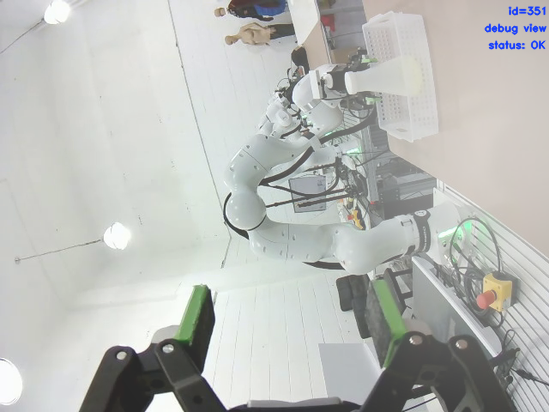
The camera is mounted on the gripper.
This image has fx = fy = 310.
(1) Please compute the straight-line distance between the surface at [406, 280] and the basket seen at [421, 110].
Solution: 3.05 m
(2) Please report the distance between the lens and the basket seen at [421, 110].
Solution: 0.59 m
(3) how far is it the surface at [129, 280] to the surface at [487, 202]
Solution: 4.79 m
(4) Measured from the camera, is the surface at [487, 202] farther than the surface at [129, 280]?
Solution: Nope
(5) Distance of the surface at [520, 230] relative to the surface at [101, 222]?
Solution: 5.44 m
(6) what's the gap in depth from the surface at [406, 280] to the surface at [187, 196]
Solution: 1.42 m
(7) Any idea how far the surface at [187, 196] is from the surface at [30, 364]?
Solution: 3.44 m
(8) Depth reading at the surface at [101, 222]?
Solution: 4.68 m
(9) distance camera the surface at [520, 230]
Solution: 0.39 m
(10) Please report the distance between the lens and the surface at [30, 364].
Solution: 2.71 m
